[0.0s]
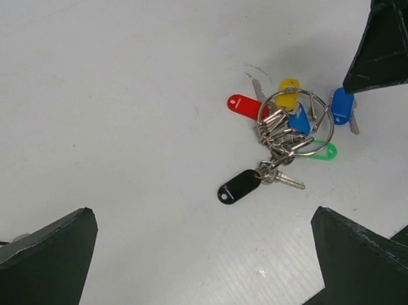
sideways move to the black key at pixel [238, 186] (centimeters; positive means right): 3.0
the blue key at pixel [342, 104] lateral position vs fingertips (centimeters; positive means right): 14.9
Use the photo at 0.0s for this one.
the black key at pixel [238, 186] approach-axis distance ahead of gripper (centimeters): 14.6
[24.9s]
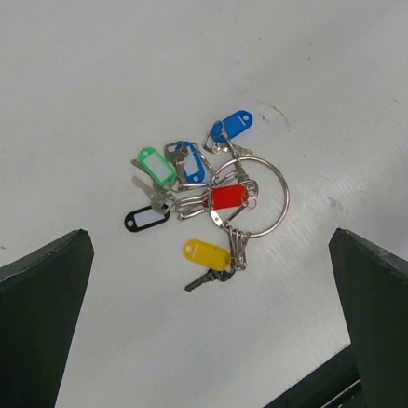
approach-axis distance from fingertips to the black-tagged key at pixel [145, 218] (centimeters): 16.1
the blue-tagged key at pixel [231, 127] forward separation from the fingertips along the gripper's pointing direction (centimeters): 24.3
